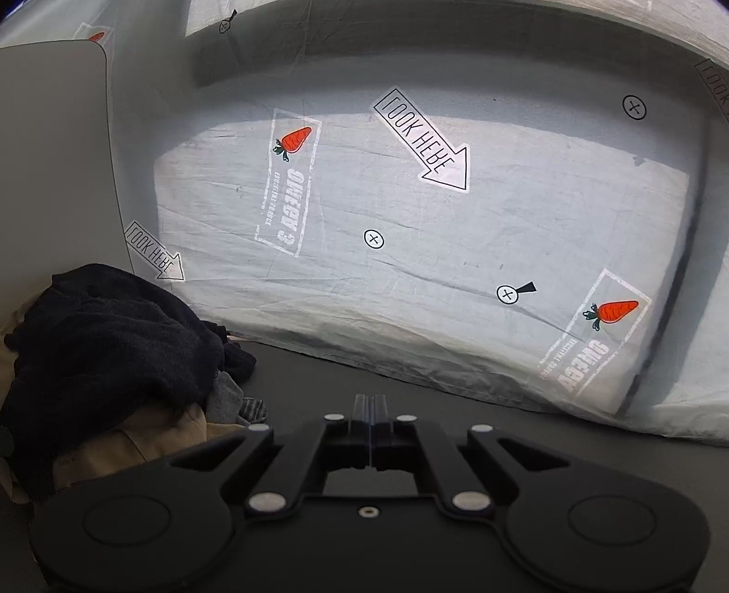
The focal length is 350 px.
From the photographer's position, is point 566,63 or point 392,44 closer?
point 566,63

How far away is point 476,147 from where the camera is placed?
35.5cm

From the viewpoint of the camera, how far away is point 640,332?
0.339m

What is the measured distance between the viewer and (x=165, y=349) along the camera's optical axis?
1.171 feet

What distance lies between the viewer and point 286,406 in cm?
44.4

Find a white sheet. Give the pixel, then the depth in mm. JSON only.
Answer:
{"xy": [411, 253], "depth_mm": 453}

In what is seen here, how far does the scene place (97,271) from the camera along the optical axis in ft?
1.341

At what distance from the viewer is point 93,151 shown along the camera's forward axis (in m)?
0.404

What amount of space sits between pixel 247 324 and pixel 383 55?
1.564 ft

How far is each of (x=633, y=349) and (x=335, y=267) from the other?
1.432ft

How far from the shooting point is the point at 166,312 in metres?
0.459

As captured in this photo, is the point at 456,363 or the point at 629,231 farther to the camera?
the point at 456,363

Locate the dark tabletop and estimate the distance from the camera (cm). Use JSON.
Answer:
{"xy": [458, 412], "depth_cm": 44.0}

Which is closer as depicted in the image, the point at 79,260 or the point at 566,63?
the point at 566,63

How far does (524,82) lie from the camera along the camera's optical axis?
0.297 meters

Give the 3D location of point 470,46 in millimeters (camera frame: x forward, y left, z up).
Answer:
(304, -116, 282)

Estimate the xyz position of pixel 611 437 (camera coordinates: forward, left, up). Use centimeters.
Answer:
(36.9, -34.5, -19.2)

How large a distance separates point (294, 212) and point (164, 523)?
489mm

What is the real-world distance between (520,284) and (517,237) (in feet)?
0.202
